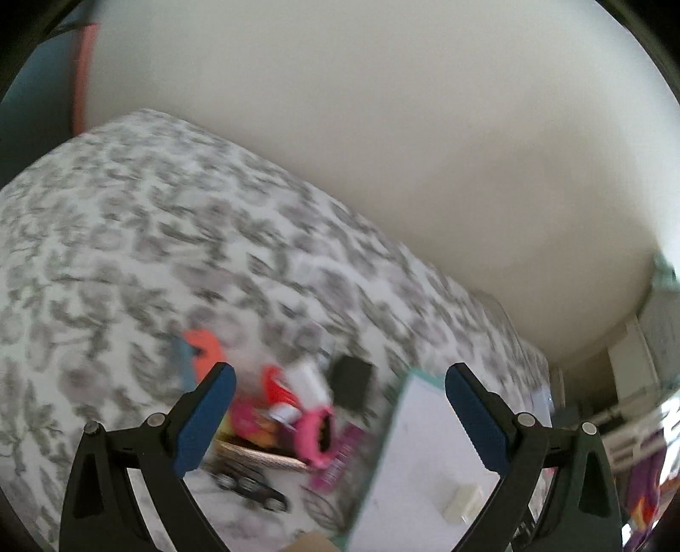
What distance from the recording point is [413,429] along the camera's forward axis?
272mm

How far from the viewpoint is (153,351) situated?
20.9cm

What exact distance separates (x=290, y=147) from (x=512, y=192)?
0.434 m

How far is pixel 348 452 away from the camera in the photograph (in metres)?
0.226

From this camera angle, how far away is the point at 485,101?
0.289m

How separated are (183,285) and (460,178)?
17.96 inches

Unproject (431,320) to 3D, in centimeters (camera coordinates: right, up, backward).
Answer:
(14.6, -4.6, -39.3)

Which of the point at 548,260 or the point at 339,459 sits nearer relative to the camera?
the point at 339,459

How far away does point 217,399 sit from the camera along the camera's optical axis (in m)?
0.088

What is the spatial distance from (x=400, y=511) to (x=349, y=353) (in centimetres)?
20.3

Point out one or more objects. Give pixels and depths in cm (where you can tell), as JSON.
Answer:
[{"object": "pink ring", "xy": [319, 433]}, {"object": "toy car", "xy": [251, 488], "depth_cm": 15.6}, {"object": "black box", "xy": [353, 378], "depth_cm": 25.7}]

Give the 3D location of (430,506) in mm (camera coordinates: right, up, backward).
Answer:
(109, -255, -216)

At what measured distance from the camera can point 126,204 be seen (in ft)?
0.921

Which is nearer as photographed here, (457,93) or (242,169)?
(457,93)

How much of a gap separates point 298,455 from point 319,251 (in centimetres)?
27.5

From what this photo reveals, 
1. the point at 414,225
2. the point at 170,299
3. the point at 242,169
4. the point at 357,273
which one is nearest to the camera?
the point at 170,299

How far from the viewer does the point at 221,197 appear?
365mm

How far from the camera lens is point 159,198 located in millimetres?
312
